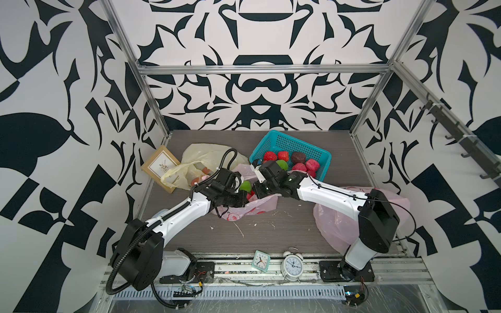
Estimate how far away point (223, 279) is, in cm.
74.0
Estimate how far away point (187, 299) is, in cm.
69.6
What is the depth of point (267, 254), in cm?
77.8
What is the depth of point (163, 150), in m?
0.929
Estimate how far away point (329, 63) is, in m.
0.939
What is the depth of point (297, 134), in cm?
126.0
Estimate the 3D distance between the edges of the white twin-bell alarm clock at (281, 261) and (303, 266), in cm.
8.4
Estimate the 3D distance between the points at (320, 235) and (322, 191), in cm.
37.7
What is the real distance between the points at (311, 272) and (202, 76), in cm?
99.2
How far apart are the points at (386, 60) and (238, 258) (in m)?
1.109
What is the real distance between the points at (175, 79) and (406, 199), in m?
1.147
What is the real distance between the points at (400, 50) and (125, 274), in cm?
123.7
